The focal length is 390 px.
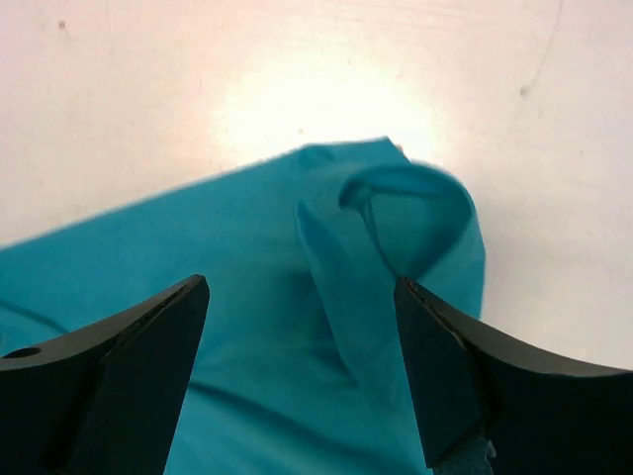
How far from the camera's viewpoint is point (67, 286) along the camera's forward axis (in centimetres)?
24.6

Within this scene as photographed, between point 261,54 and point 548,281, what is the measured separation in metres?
0.208

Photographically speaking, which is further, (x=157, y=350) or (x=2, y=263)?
(x=2, y=263)

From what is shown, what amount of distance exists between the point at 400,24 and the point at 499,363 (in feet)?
0.644

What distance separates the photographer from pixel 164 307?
109 millimetres

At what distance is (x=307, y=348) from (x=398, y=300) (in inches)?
4.21

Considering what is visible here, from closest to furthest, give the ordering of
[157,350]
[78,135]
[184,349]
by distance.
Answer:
[157,350]
[184,349]
[78,135]

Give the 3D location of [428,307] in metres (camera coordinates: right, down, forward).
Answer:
(0.032, 0.018, 0.111)

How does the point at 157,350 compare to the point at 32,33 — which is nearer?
the point at 157,350

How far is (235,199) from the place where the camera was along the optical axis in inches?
9.01

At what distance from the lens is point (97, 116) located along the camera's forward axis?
22.9cm

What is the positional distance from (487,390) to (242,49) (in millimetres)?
212

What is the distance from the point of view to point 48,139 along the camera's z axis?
23.4 cm

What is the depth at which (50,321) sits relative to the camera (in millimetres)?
251

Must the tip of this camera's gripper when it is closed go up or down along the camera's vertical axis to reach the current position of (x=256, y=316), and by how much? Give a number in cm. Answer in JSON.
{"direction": "down", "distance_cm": 2.8}

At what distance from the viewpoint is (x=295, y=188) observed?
225 mm

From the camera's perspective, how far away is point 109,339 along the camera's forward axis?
84 mm

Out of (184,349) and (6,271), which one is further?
(6,271)

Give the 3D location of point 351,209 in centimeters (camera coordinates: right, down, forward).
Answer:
(2.0, -2.0, 22.3)

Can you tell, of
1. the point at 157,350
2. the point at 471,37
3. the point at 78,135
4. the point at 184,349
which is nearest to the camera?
the point at 157,350

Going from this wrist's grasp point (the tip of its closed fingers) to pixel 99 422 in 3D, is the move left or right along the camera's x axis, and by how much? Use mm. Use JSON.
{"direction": "left", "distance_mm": 37}

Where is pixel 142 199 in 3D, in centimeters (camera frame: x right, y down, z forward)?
(-10.6, -2.7, 23.4)

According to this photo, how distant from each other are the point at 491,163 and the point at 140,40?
21.1 cm

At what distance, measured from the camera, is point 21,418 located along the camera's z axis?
57 millimetres

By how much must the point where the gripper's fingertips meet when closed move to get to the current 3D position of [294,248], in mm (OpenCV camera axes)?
(-7, -13, 80)

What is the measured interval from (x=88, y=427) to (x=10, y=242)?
0.773 ft

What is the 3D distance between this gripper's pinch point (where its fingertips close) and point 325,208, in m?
0.082
